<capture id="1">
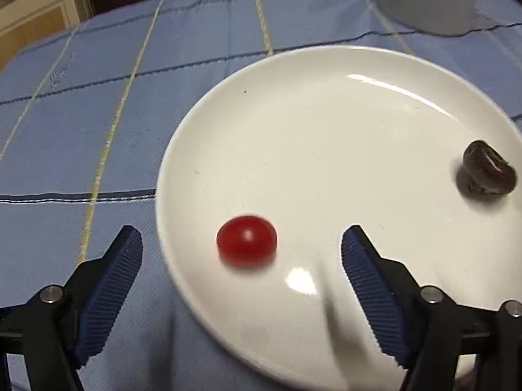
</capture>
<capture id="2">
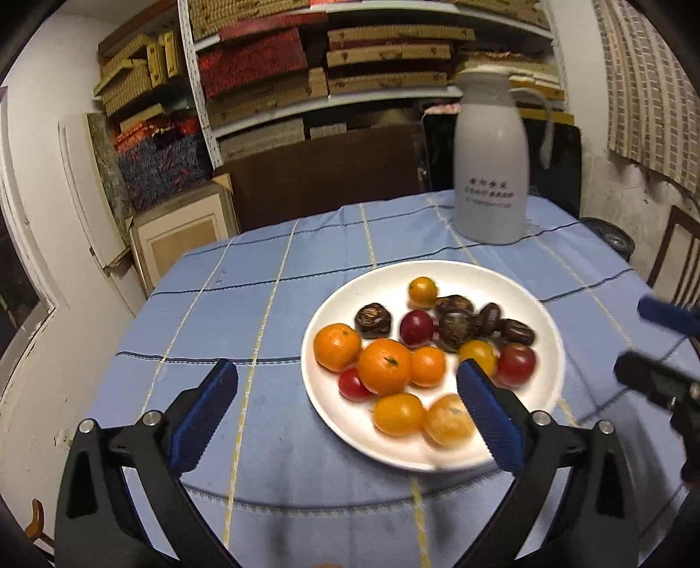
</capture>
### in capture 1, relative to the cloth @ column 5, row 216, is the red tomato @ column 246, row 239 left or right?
Right.

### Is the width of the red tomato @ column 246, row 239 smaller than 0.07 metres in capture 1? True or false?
True.

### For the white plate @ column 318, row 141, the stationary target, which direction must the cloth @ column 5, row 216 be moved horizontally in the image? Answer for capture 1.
Right.

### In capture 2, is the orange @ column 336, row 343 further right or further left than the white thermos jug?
Left.

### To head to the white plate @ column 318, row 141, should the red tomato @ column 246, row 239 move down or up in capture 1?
Up.

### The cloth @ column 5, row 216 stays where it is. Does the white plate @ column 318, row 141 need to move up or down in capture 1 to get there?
Down.

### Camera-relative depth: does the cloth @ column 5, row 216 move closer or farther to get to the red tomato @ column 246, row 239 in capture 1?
Closer.

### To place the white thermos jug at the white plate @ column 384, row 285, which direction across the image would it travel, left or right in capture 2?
Left.

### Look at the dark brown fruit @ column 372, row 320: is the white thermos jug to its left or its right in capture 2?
Right.

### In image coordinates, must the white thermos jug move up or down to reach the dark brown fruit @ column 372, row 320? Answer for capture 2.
Down.

